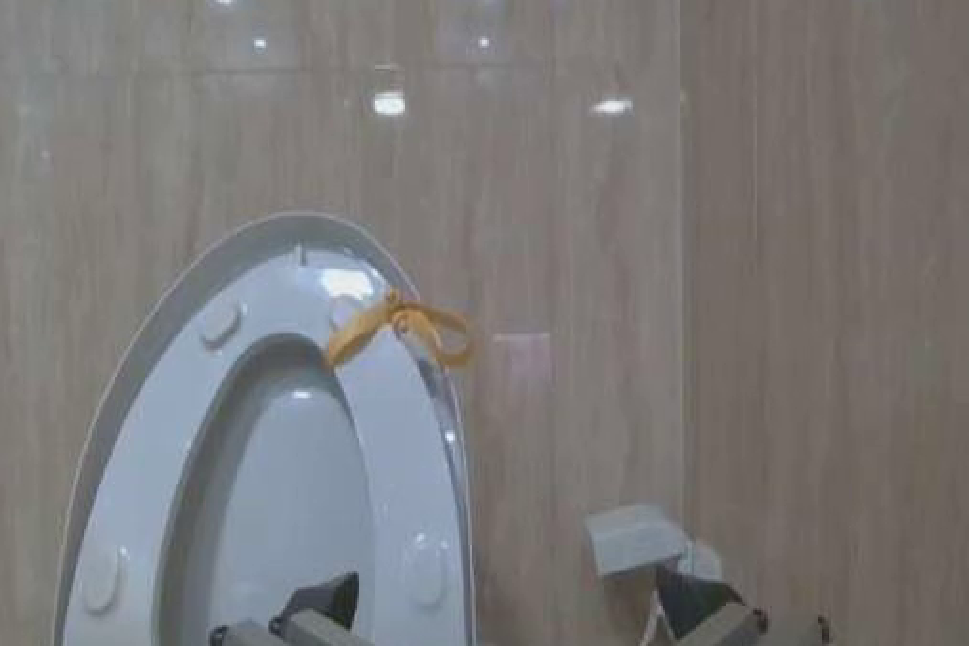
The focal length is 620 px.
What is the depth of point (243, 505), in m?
0.629
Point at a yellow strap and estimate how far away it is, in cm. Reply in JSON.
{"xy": [419, 320], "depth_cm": 61.3}
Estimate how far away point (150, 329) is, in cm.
63.1
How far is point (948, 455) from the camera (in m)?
0.371
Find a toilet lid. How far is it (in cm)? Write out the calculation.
Pixel: (249, 473)
Opposite edges: (67, 523), (467, 523)
Size in pixels = 467 − 67 = 400 px
Physical size ≈ 38.4 cm
Distance from the camera = focal length × physical size ÷ size in pixels = 620 × 38.4 ÷ 400 = 59.5 cm
